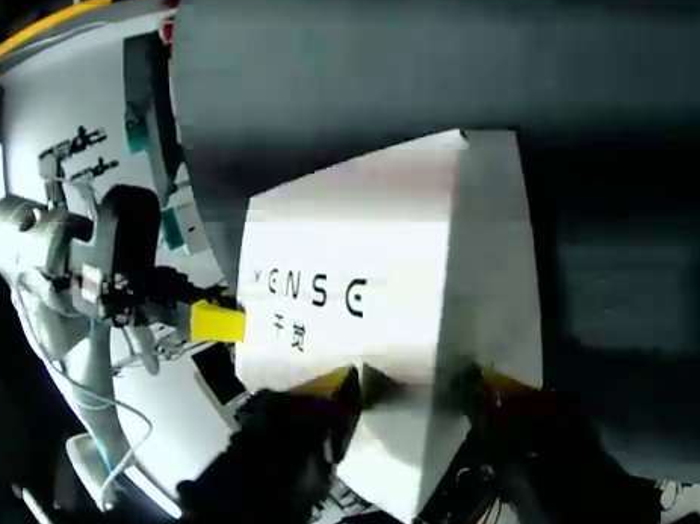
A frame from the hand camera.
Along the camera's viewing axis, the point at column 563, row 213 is 4.3 inches out.
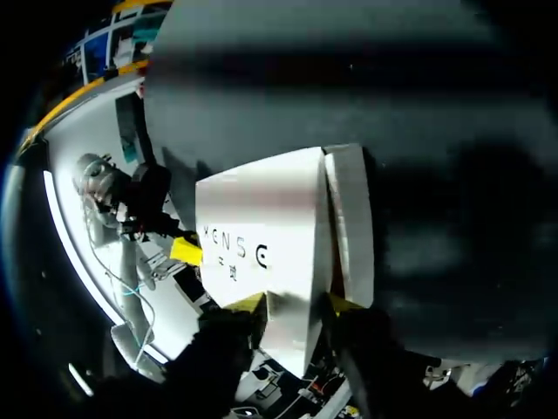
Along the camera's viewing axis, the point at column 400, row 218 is 4.2 inches out.
